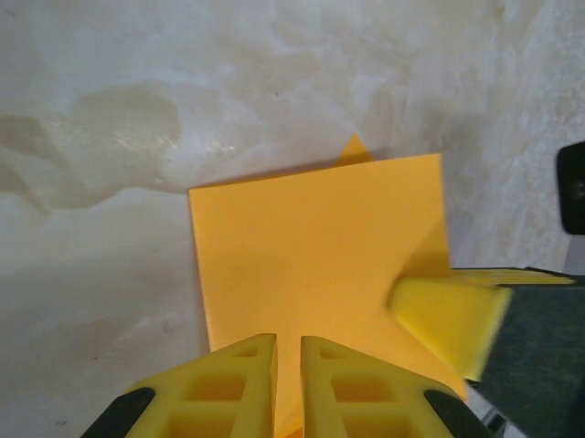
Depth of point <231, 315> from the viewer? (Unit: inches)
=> 4.6
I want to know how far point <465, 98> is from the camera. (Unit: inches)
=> 7.6
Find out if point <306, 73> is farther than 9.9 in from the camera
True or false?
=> False
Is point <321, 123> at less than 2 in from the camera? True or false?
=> False
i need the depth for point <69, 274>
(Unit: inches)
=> 3.3
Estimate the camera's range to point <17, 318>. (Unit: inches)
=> 3.1
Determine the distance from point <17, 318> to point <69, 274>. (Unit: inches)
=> 0.5
